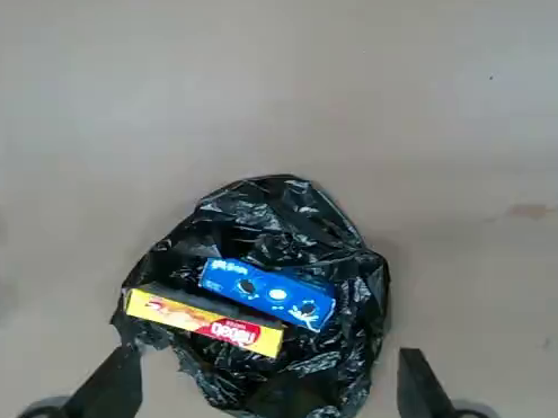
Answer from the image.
- Is the gripper currently to the right of the yellow-and-red packet at x=256, y=337, so that it must move left? Reply YES or NO.
- YES
- How far would the fingers have to move in a straight line to touch the bag at x=276, y=223?
- 376 millimeters
- Project the fingertip-to-yellow-and-red packet at x=256, y=337 vector onto the approach axis: how long is it?
- 382 millimeters
